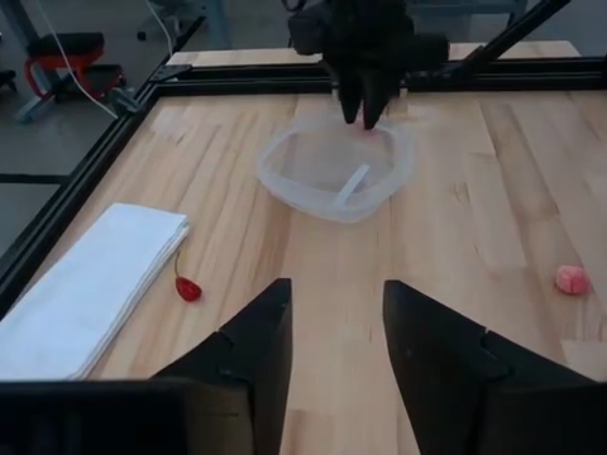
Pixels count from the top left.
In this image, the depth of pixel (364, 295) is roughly 39.2 cm.
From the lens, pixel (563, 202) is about 45.9 cm away.
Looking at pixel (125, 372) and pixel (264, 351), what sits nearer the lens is pixel (264, 351).
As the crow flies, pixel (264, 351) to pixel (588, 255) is 44.6 cm.
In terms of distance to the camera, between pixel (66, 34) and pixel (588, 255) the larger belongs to pixel (66, 34).
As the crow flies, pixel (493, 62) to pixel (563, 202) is 31.1 cm.
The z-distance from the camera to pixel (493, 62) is 65.9 cm.
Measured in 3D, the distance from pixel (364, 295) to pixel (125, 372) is 22.6 cm.
